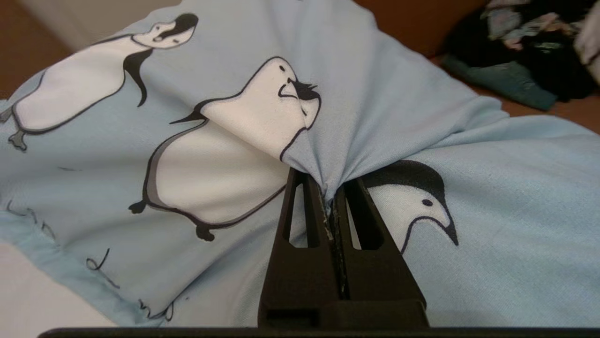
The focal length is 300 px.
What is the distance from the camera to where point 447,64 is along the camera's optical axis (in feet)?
2.638

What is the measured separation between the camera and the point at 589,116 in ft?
2.088

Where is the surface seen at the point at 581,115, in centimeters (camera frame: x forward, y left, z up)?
(64.1, -60.9, 11.8)

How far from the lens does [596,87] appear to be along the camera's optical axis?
25.21 inches

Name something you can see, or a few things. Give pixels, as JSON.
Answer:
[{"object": "light blue penguin pillow", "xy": [225, 154]}]

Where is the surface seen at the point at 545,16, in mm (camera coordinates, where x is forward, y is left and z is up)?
(673, -558, 348)

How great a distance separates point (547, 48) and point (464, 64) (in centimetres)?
16.5

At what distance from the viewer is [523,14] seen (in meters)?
0.692

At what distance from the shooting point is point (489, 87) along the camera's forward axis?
737 millimetres

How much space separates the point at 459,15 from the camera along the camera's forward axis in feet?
2.463

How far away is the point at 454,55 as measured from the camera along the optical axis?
79.0 cm

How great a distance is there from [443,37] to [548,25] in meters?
0.221

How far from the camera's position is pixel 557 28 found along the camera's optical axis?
26.08 inches
